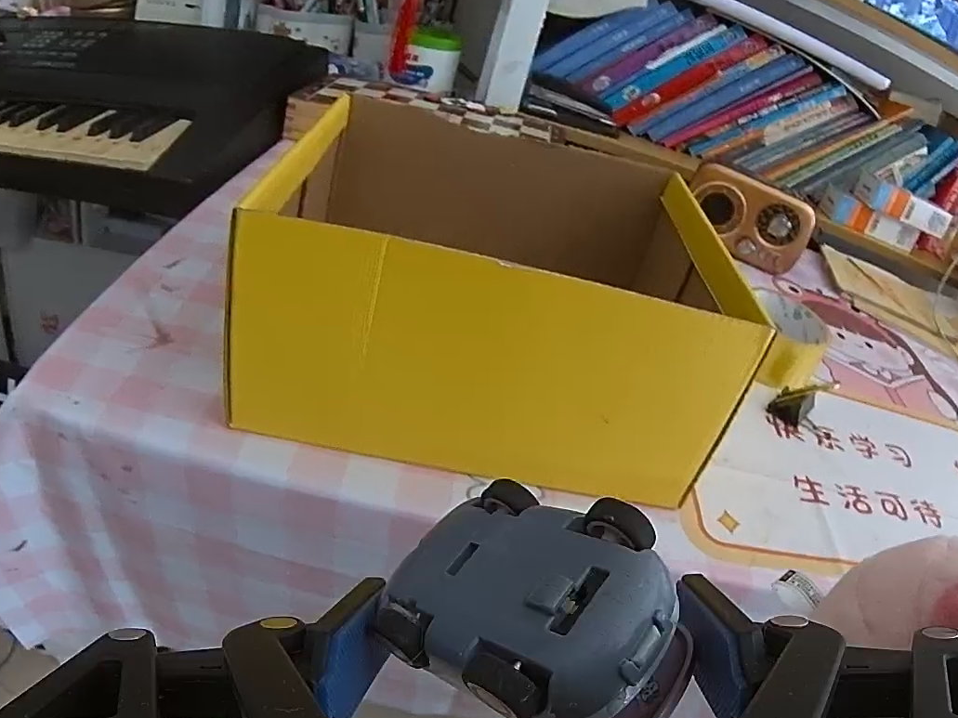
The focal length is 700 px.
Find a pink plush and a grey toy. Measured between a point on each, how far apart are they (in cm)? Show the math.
Pink plush: at (946, 579), depth ≈ 15.6 cm
Grey toy: at (538, 608), depth ≈ 11.2 cm
Gap in the image plane ≈ 10.7 cm
Depth gap = 15.6 − 11.2 = 4.4 cm
Distance = √(gap in the image plane² + depth gap²) = √(10.7² + 4.4²) = 11.6 cm
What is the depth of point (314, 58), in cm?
70.1
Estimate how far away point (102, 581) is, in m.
0.368
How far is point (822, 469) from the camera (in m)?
0.442
